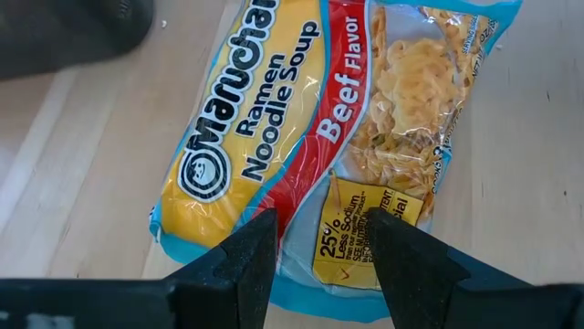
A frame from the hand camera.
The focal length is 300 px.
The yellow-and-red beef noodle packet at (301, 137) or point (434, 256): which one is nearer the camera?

point (434, 256)

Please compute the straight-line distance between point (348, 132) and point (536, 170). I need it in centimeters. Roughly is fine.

roughly 7 centimeters

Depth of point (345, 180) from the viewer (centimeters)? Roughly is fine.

roughly 11 centimeters

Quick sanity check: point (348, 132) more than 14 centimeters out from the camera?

no

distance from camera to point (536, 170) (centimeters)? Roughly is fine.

roughly 11 centimeters

